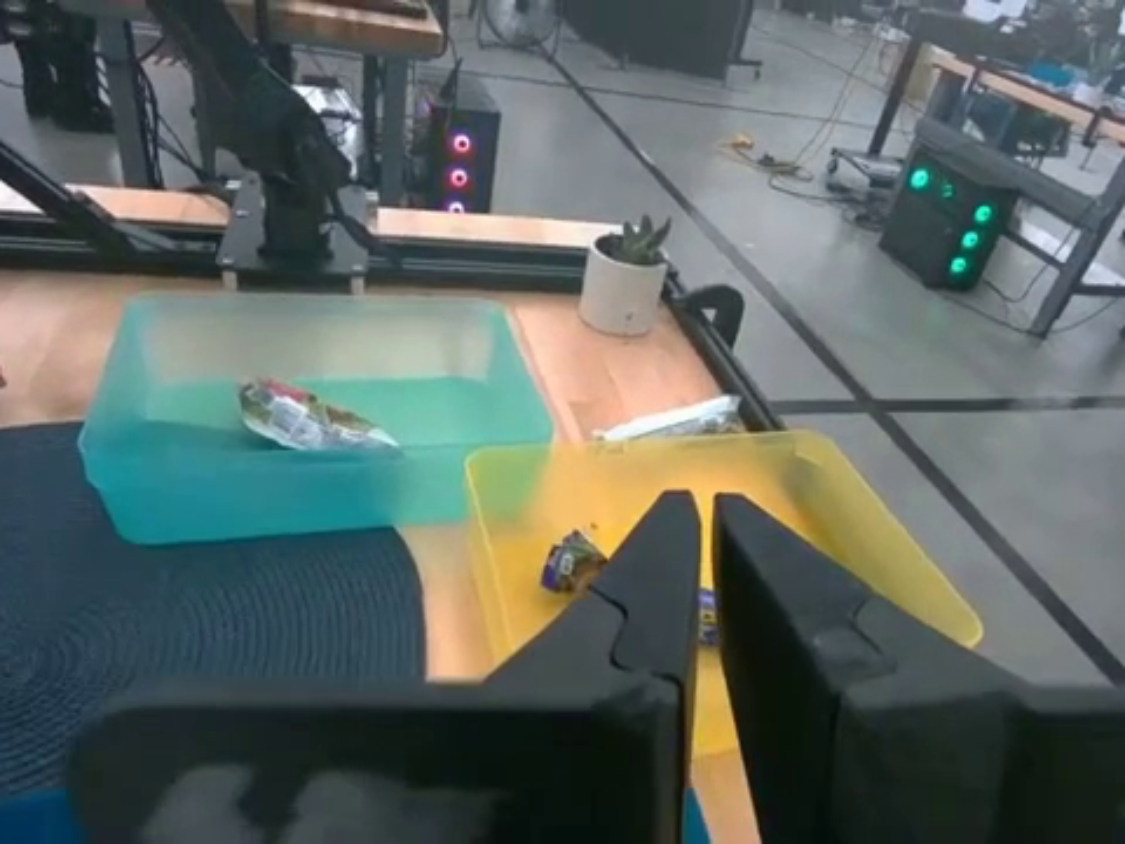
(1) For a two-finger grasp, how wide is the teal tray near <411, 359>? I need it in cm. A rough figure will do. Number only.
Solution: 26
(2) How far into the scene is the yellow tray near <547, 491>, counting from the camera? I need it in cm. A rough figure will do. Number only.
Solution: 48
